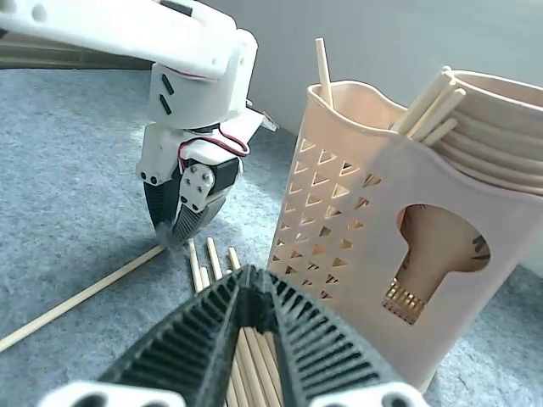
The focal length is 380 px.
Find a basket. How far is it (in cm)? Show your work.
Position in the image: (356, 220)
Opposite edges: (291, 169), (488, 300)
Apparent size = sqrt((488 - 291)^2 + (300 - 169)^2) = 237 px
Real size ≈ 13.4 cm
Depth = focal length * real size / apparent size = 380 * 13.4 / 237 = 21.5 cm
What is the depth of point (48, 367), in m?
0.213
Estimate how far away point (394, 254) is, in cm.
22.1
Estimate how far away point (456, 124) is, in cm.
17.8
